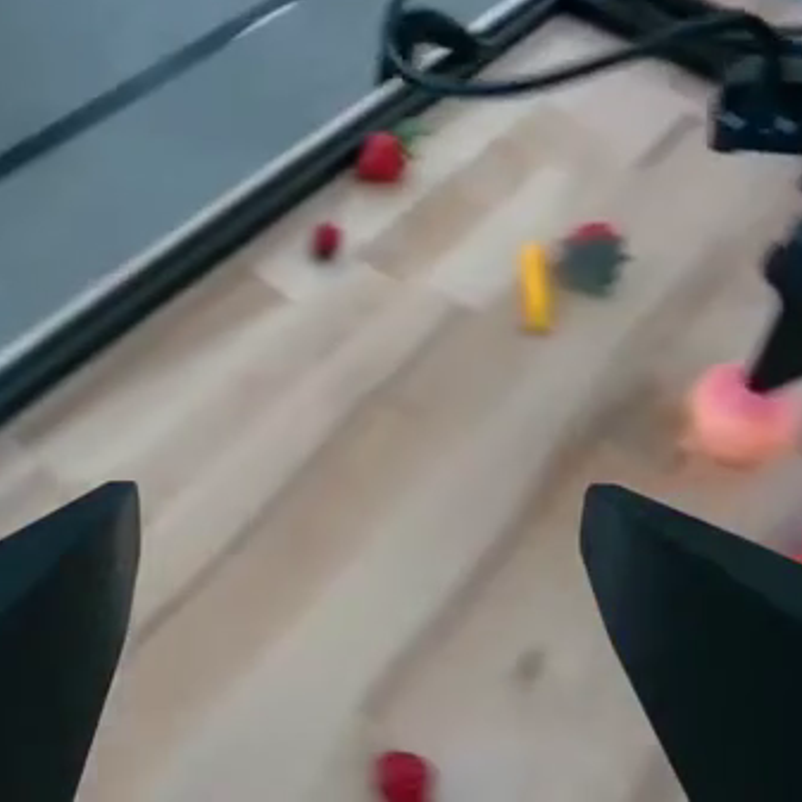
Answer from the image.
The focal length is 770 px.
Operator: sideways + vertical offset from gripper axis to the strawberry seen at (x=379, y=160)
Robot: right by 1.8 inches, up by 0.7 inches
Operator: In your own frame, how far and which ways do you need to move to touch the red ball seen at (x=401, y=767)?
Robot: right by 1.3 inches, down by 7.8 inches, forward by 5.6 inches
Operator: What is the depth gap between the gripper fingertips and the strawberry seen at (x=379, y=160), along the approach direction only?
Robot: 17.2 inches
